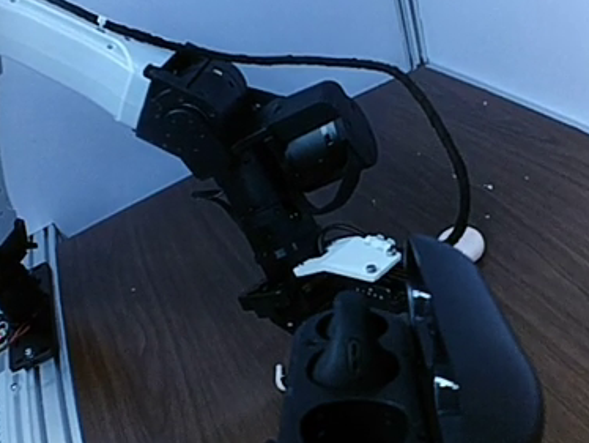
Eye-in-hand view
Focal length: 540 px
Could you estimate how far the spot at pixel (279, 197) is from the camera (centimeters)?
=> 40.7 cm
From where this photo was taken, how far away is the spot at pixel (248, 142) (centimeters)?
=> 38.4 cm
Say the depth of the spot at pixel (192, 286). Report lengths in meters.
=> 0.618 m
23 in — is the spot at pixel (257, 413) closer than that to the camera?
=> yes
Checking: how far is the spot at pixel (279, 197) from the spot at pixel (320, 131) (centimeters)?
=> 6.5 cm
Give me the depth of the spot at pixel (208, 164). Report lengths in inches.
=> 15.1 in
